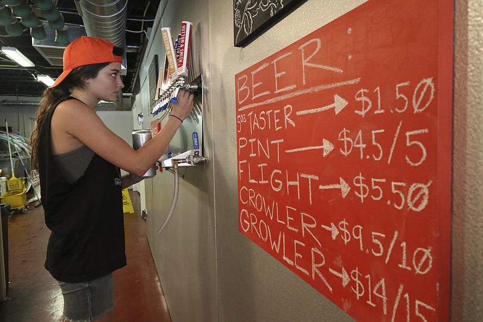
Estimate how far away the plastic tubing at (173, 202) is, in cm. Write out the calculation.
Endpoints: (177, 167), (160, 233)
True span: about 36.1 cm
Span in the image = sqrt((177 - 160)^2 + (233 - 167)^2) = 68 px
Focal length: about 310 px
Depth = focal length * true span / span in the image = 310 * 36.1 / 68 = 164.6 cm
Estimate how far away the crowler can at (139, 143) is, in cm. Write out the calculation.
Endpoints: (141, 129), (147, 178)
True span: about 29.5 cm
Span in the image = sqrt((147 - 141)^2 + (178 - 129)^2) = 49 px
Depth = focal length * true span / span in the image = 310 * 29.5 / 49 = 186.6 cm
